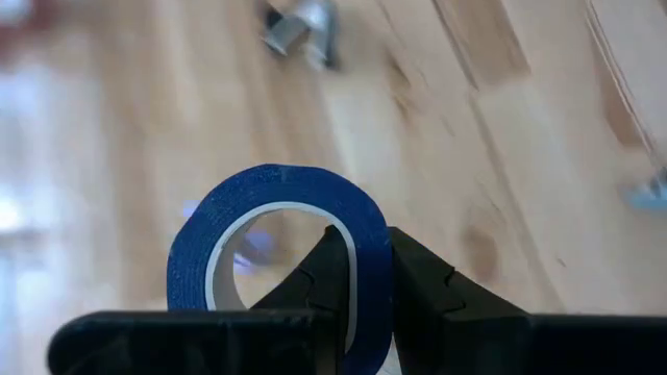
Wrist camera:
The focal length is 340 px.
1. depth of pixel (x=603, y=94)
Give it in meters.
Along the camera's viewing axis, pixel (x=603, y=94) is 0.21 m out.
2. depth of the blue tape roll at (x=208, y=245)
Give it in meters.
Along the camera's viewing axis, the blue tape roll at (x=208, y=245) is 0.09 m out.
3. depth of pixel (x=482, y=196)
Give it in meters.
Along the camera's viewing axis, pixel (x=482, y=196) is 0.21 m out.
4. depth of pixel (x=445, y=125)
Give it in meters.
Along the camera's viewing axis, pixel (x=445, y=125) is 0.22 m out.
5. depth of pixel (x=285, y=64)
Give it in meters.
Along the camera's viewing axis, pixel (x=285, y=64) is 0.24 m out.
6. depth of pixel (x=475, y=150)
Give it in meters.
Along the camera's viewing axis, pixel (x=475, y=150) is 0.21 m out.
